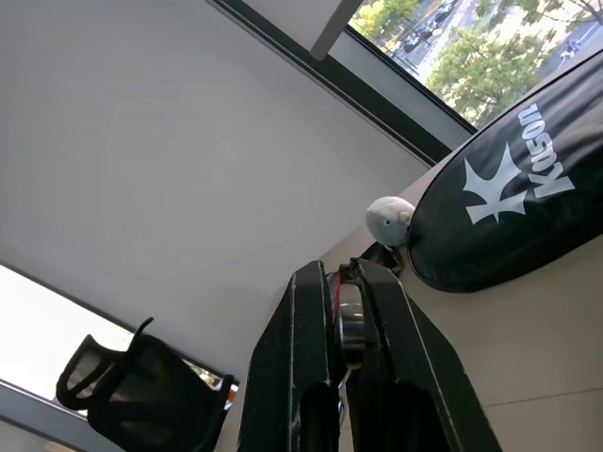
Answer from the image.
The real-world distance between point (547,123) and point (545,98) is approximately 0.04m.
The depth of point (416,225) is 0.46m.
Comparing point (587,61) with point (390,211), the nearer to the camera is point (587,61).
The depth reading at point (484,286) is 0.34m.
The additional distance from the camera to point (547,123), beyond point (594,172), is 0.06m.
